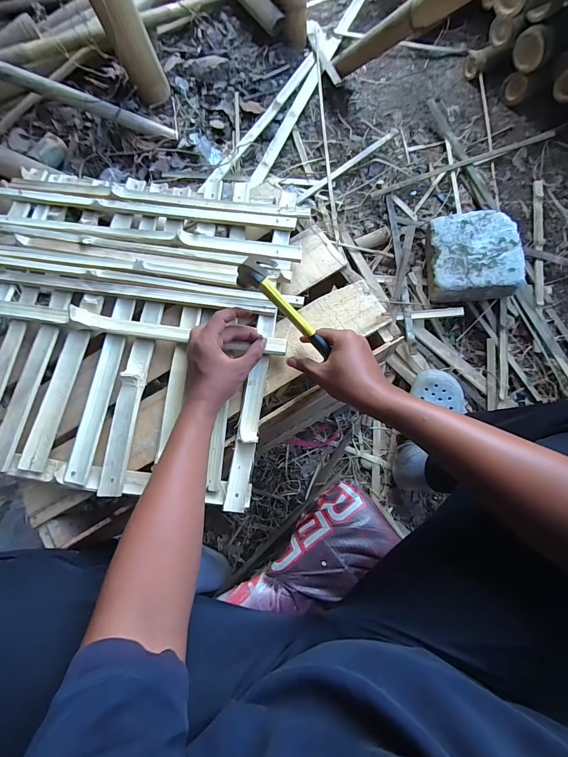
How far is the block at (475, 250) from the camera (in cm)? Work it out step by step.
Opposite edges: (425, 257), (524, 256)
True span ≈ 24.8 cm
Apparent span = √((524 - 425)² + (257 - 256)²) = 99 px
Focal length ≈ 340 px
Distance from the camera = focal length × true span / apparent span = 340 × 24.8 / 99 = 85.2 cm
